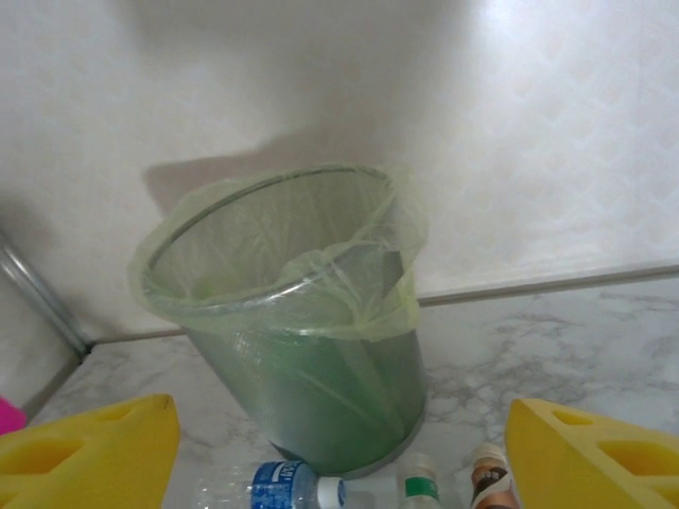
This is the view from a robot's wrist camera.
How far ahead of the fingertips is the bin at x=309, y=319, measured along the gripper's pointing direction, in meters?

About 0.202 meters, forward only.

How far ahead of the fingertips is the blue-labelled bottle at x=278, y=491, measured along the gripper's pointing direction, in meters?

About 0.211 meters, forward only.

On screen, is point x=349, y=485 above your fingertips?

No.

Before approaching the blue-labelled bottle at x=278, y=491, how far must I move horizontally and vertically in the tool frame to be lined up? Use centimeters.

It's 6.4 centimeters left and 31.6 centimeters down.

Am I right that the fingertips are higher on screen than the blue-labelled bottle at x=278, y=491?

Yes.

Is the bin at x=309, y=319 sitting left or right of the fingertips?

Left, that's it.

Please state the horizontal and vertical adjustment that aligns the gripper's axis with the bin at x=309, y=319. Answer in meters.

The gripper should go 0.026 meters left and 0.105 meters down.

